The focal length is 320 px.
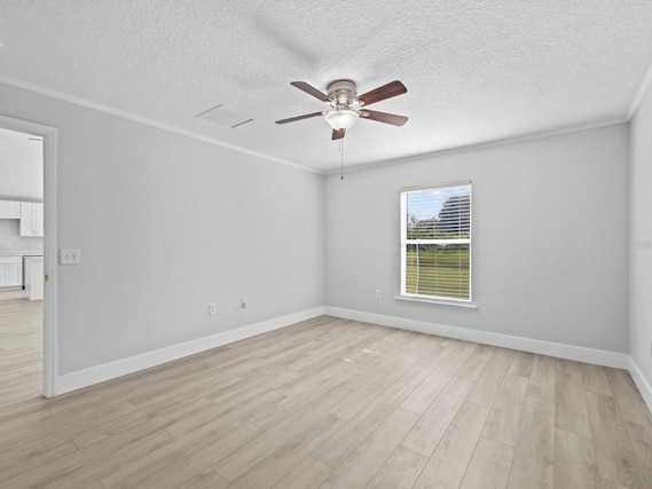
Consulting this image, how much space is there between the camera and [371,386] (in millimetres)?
2878

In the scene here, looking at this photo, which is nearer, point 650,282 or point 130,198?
point 650,282

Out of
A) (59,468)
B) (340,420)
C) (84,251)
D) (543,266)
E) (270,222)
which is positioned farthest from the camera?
(270,222)

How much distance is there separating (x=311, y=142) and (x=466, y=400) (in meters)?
3.15

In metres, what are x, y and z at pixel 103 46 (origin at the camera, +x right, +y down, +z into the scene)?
(-1.44, -1.28, 1.99)

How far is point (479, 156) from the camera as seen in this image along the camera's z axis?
164 inches

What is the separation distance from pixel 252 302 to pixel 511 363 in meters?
3.14

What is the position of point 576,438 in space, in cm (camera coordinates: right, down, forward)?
(164, 127, 218)

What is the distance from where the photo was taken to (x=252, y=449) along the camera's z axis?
6.44 feet

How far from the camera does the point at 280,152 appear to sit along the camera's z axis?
4.42 meters

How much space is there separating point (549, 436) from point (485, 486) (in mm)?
789

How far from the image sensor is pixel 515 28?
190cm

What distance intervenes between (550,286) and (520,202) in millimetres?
1022

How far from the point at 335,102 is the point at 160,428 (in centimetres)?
266

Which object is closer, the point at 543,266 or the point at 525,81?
the point at 525,81

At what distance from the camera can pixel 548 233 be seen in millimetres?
3739

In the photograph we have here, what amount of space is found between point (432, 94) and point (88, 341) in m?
3.71

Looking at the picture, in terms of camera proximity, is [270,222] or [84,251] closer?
[84,251]

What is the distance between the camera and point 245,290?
14.0 feet

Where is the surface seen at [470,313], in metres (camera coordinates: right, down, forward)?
(1.87, 0.89, 4.24)

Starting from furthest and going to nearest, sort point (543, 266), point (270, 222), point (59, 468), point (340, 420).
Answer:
point (270, 222)
point (543, 266)
point (340, 420)
point (59, 468)

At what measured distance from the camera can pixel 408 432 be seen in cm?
219

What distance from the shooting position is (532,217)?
12.6ft
